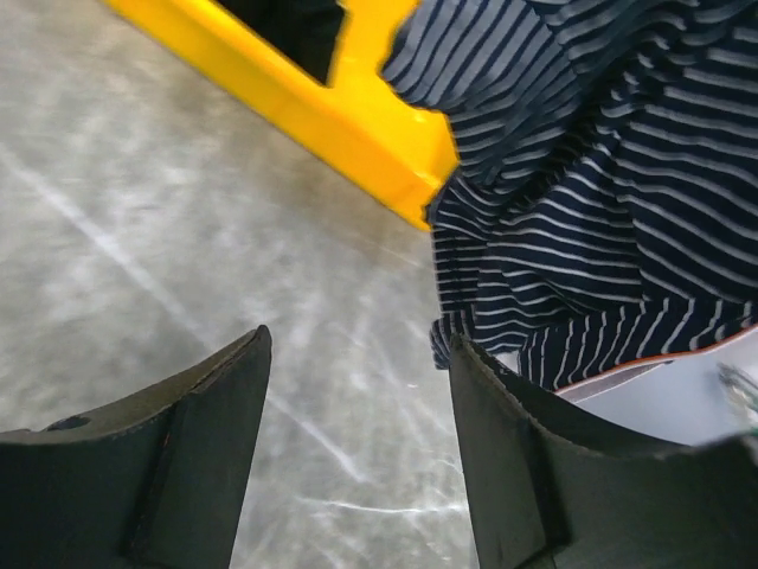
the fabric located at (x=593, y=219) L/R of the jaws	right
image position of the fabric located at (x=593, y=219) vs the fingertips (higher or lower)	higher
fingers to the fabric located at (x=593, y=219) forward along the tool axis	2.0 cm
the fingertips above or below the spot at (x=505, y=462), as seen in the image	above
